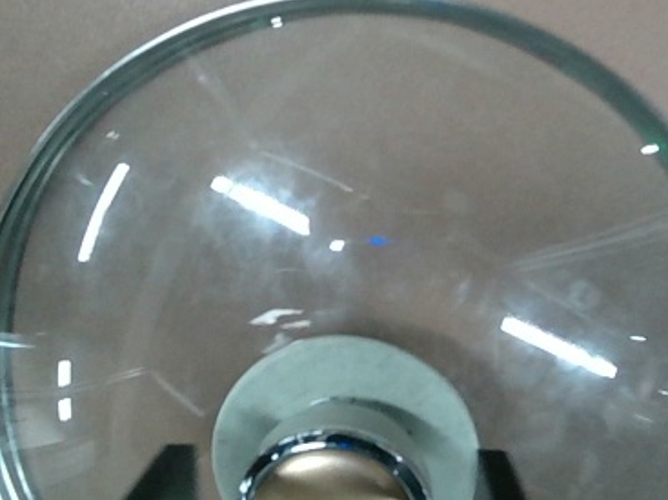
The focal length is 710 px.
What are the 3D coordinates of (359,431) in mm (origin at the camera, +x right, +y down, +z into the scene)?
(6, 43, 166)

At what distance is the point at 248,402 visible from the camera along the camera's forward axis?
187 millimetres

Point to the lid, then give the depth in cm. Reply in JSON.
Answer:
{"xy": [374, 197], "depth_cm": 20.5}

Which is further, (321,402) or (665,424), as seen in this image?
(665,424)

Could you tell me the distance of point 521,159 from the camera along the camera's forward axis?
0.645ft

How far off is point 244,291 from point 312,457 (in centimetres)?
6.7

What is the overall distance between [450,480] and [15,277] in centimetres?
14.4

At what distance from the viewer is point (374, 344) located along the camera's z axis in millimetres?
186

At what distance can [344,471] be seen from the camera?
0.161 meters

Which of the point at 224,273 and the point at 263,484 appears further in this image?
the point at 224,273

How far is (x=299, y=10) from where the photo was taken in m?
0.194

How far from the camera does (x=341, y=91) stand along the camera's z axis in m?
0.199

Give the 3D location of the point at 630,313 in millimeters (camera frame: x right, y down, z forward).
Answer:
(87, 19, 203)

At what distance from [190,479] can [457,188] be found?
0.105 metres

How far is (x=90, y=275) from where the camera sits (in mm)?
221

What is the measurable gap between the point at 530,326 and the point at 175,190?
0.113 meters

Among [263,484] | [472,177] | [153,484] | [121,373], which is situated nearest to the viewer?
[153,484]

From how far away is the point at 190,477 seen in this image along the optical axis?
0.165 m
